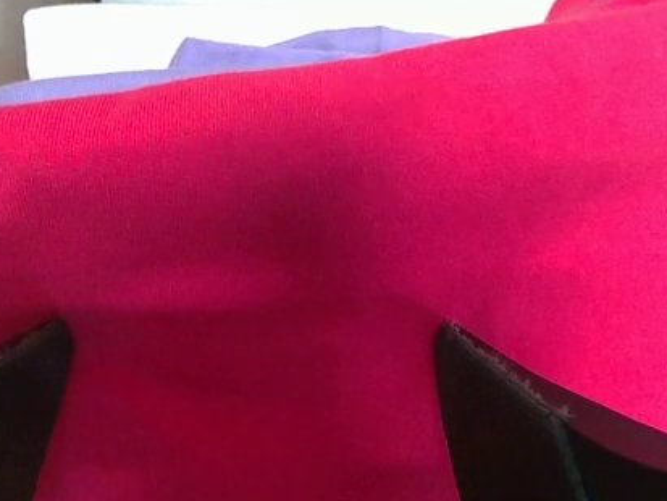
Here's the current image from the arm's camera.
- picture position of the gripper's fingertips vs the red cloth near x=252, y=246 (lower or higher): lower
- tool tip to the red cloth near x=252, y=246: 2.5cm
